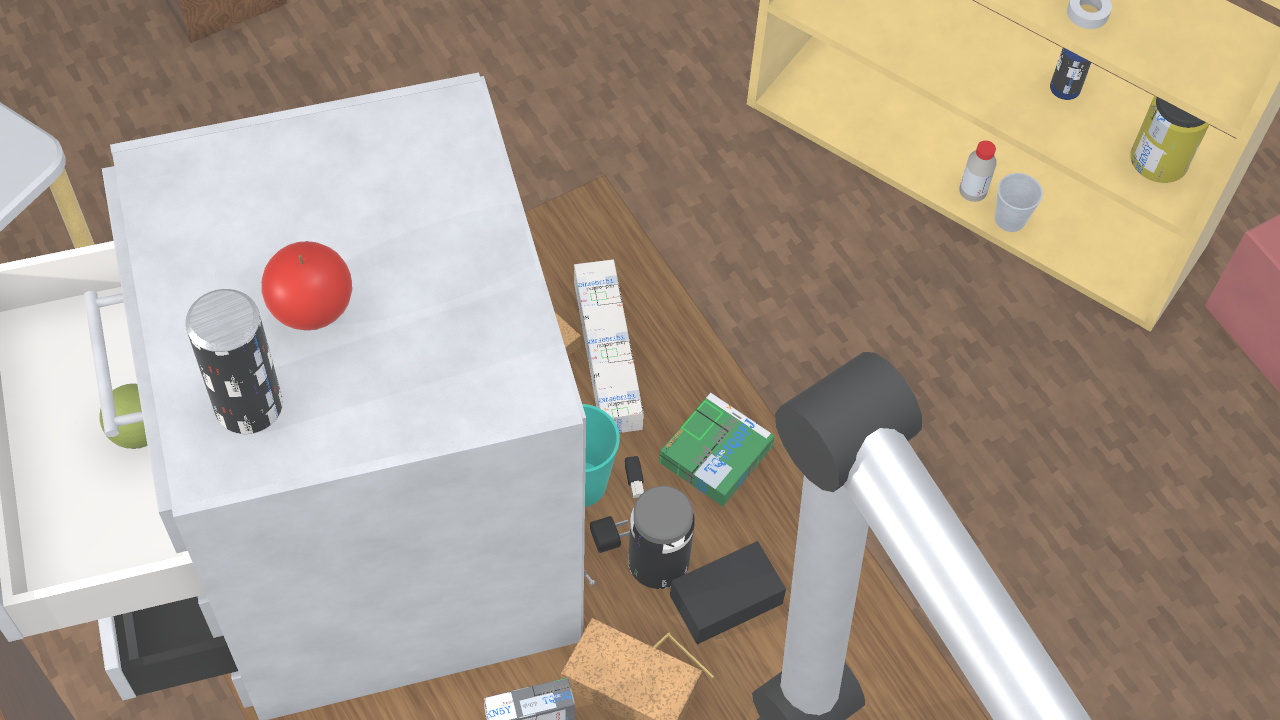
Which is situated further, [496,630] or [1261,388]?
[1261,388]

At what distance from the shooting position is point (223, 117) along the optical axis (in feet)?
10.343

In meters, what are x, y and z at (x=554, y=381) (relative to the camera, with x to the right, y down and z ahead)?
(-0.068, 0.017, 1.484)

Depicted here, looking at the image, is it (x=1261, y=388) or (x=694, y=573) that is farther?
(x=1261, y=388)

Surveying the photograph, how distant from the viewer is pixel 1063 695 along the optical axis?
1.181m

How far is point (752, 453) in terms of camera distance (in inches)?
76.41

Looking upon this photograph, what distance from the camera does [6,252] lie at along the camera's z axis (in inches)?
118.21

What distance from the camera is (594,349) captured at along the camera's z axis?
1.986 m

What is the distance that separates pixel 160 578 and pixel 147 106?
179.5 centimetres

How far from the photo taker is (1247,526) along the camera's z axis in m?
2.825

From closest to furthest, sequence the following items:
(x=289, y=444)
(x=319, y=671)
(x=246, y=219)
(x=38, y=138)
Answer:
(x=289, y=444) → (x=246, y=219) → (x=319, y=671) → (x=38, y=138)

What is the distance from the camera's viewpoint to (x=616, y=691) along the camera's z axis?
1791 mm

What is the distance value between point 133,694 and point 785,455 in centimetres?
70.1

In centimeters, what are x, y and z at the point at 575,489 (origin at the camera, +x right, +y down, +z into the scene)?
(-5.4, 10.8, 156.2)

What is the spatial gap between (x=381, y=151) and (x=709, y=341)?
0.559m

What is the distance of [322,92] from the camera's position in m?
3.186

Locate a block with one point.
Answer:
[727,592]

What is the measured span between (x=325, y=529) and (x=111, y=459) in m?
0.253
